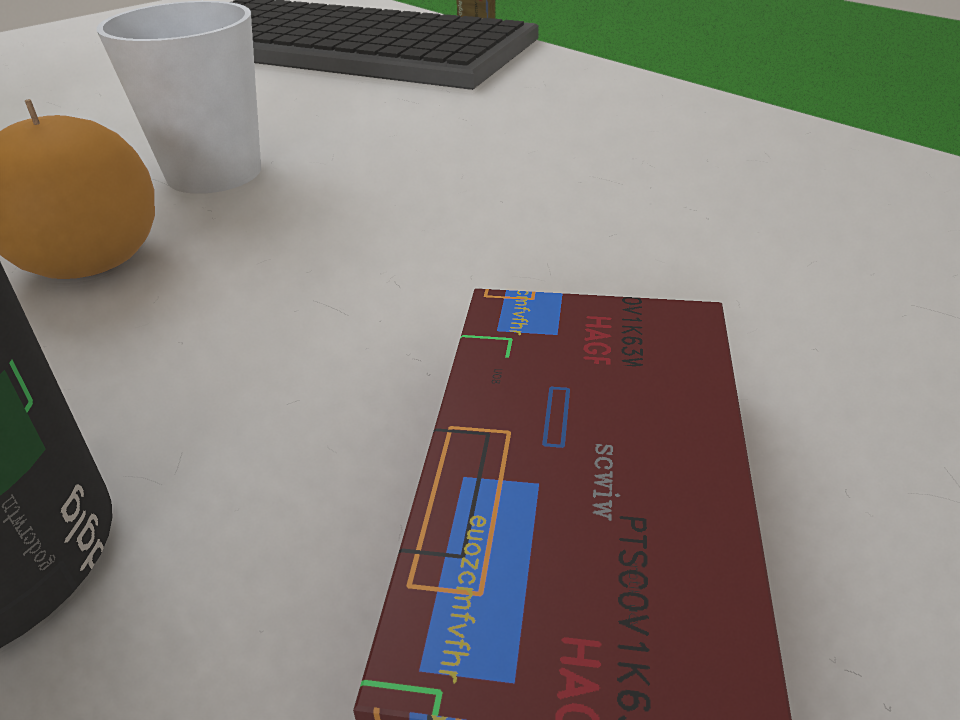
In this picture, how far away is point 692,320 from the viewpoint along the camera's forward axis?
0.263 m

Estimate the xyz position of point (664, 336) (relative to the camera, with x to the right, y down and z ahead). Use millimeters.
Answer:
(61, -8, 257)

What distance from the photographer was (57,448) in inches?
8.22

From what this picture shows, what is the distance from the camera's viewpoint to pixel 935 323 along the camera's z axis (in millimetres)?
319

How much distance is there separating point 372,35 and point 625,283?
0.379 m

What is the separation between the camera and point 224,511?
25.0 centimetres

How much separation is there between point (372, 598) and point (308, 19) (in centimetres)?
57.5

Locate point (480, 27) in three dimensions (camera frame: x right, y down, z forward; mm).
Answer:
(0, -267, 623)

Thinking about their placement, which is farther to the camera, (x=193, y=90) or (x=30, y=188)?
(x=193, y=90)

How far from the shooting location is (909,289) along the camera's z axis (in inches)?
13.34

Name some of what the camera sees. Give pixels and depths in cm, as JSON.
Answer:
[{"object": "cup", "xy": [191, 89], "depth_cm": 39.4}]

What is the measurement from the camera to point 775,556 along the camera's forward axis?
230 mm

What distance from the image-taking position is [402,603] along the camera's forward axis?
0.586 ft

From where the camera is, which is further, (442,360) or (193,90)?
(193,90)

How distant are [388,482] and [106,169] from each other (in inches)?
7.64

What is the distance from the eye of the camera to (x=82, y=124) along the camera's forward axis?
0.340m

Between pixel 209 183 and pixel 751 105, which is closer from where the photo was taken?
pixel 209 183

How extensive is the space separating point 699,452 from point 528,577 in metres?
0.063
